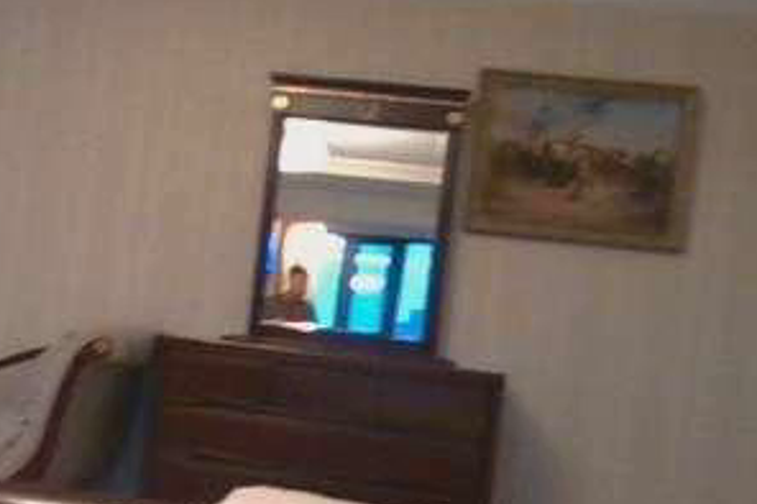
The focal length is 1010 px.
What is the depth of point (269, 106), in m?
3.729
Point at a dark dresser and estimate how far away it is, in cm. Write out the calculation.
Position in the image: (392, 431)
Edge pixels: (154, 417), (493, 439)
Size in the image = √((493 - 154)² + (439 - 417)²) = 340 px
Physical size ≈ 109.1 cm
Depth = focal length · physical size / size in the image = 1010 · 109.1 / 340 = 324.1 cm
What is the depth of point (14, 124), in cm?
386.8
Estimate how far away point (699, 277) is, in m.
3.614
